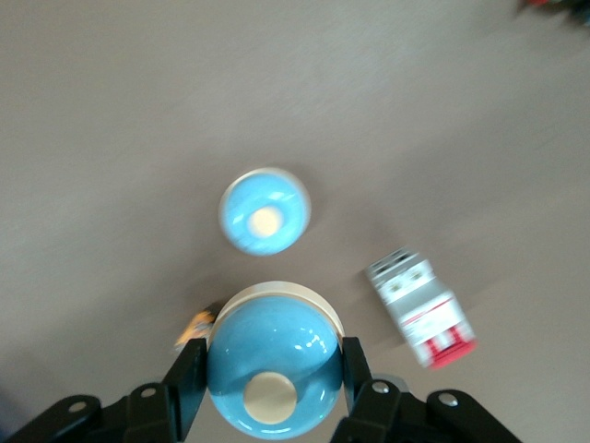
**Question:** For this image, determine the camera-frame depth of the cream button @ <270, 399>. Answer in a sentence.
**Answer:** The cream button @ <270, 399> appears at a camera distance of 0.127 m.

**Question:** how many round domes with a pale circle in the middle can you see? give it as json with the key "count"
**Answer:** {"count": 2}

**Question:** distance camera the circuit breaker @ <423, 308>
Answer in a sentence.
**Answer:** The image puts the circuit breaker @ <423, 308> at a depth of 0.238 m.

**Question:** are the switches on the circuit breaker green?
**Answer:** no, they're red or pinkish-red.

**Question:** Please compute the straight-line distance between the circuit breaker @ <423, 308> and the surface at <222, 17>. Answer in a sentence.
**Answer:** Measured in 3D, the distance from the circuit breaker @ <423, 308> to the surface at <222, 17> is 0.241 m.

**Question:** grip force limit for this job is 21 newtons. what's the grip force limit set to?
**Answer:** 21 newtons

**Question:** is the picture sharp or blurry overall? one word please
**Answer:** blurry

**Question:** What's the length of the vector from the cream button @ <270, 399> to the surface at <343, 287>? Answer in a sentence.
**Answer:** As the crow flies, the cream button @ <270, 399> to the surface at <343, 287> is 0.178 m.

